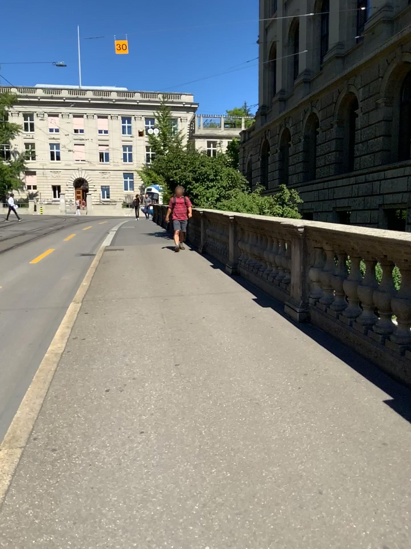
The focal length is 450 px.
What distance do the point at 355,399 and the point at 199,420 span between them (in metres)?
1.08

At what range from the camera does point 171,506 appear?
2.12m

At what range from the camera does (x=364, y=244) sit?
378 centimetres

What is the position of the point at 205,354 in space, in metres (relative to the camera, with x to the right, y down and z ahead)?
(-0.01, 0.73, 4.12)

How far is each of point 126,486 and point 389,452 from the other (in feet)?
4.60

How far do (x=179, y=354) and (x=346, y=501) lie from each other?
7.34ft

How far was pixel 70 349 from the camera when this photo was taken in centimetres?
427

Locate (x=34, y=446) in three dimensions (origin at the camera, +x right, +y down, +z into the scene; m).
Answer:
(-1.01, 1.01, 2.66)

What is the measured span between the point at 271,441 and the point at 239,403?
543 millimetres

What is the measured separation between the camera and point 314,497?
2.14 meters

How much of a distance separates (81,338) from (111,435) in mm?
1969

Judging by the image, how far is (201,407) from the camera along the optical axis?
3.10 meters

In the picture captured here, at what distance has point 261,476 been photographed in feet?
7.60

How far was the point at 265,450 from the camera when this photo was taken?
8.35 ft

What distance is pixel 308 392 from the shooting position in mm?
3256

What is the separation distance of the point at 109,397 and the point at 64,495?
1.09 metres

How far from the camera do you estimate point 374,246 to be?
365 centimetres

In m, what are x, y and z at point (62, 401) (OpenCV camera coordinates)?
(-1.03, 0.91, 3.24)
